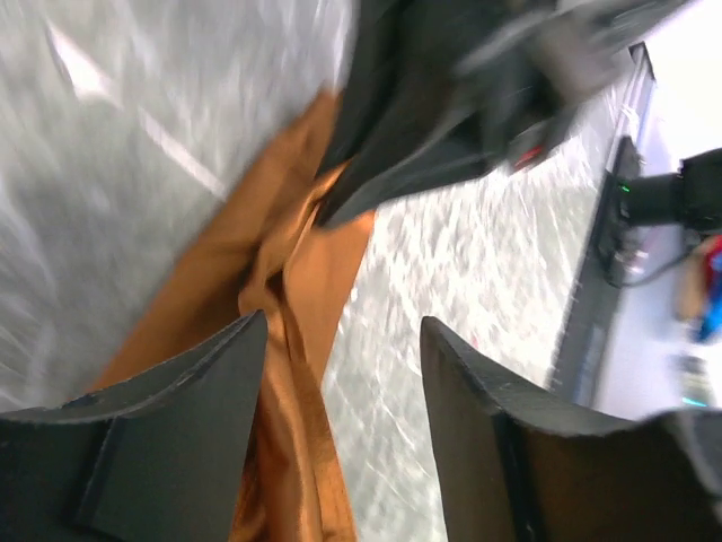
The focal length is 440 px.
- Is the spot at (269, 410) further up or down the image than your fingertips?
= down
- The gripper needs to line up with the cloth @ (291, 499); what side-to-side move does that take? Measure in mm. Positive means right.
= -20
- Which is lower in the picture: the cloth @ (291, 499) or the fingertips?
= the cloth @ (291, 499)
